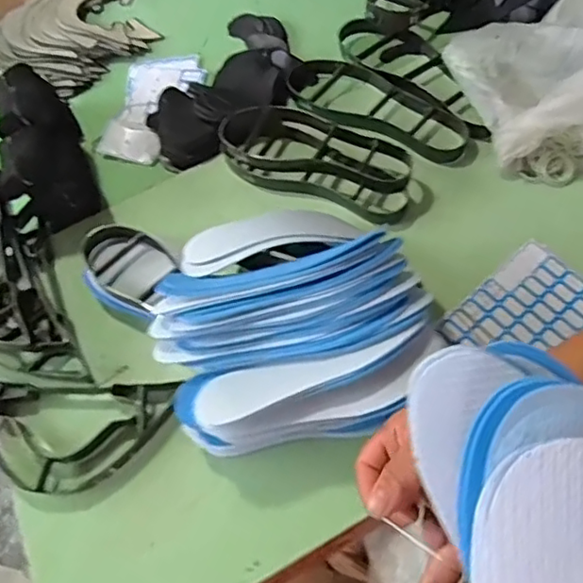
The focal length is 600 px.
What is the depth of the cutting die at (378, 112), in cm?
91.7
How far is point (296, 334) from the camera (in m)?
0.620
